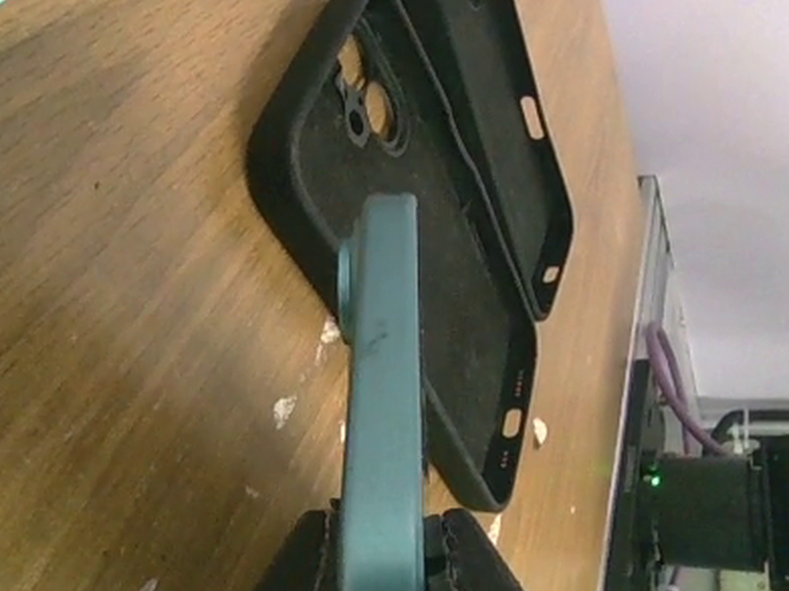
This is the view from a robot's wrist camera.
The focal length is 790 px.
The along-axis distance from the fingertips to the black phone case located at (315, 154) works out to 3.9 inches.
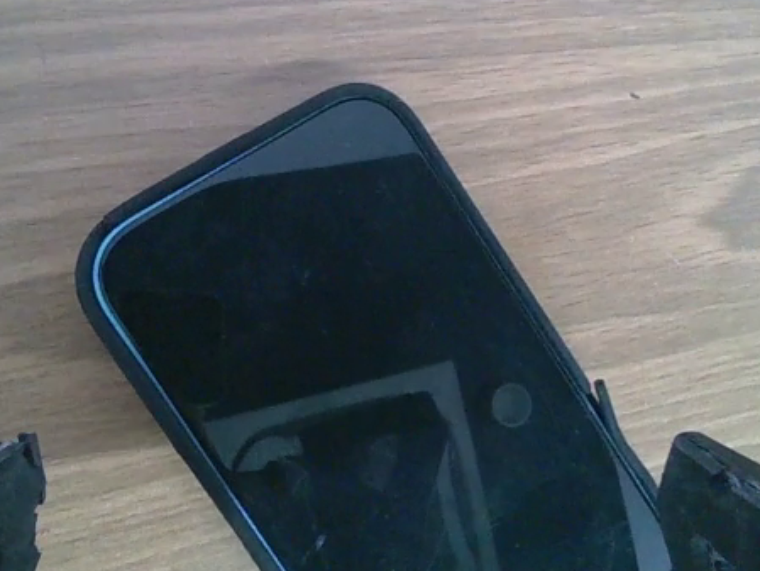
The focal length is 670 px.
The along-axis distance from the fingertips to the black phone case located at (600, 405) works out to 1.6 inches.
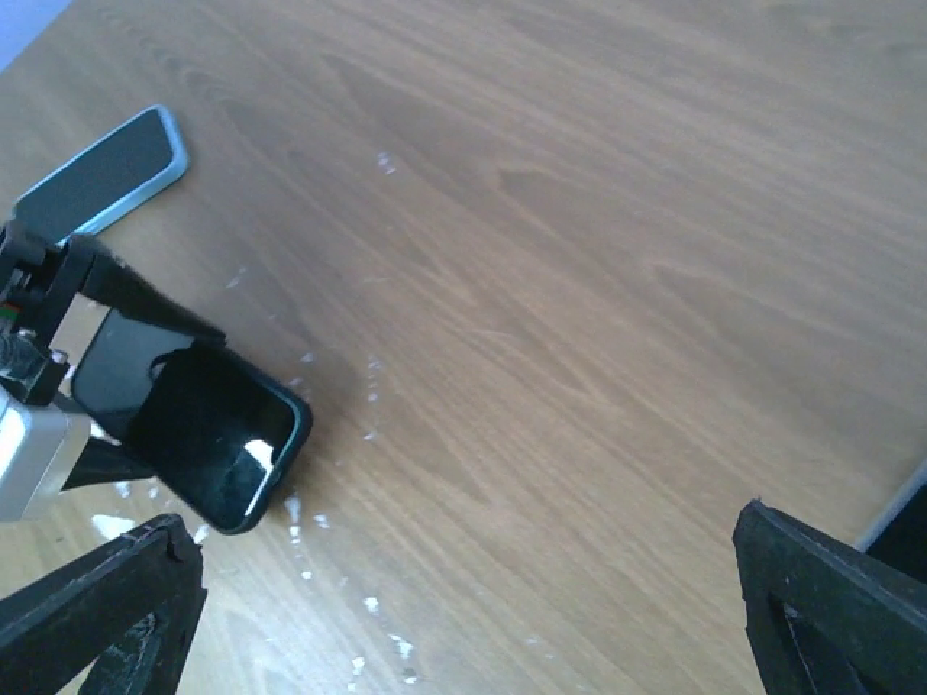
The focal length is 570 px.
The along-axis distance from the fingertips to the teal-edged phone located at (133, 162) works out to 14.5 inches.
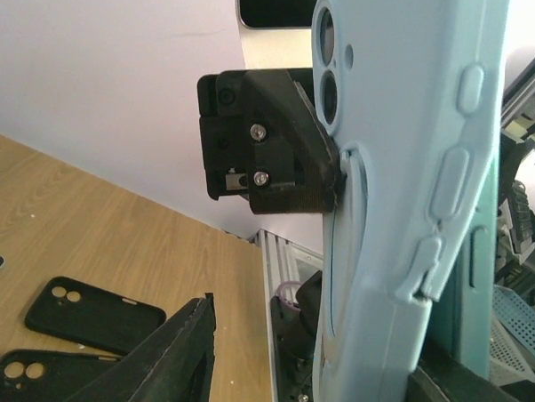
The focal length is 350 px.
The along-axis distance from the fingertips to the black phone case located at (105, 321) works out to 9.6 inches.
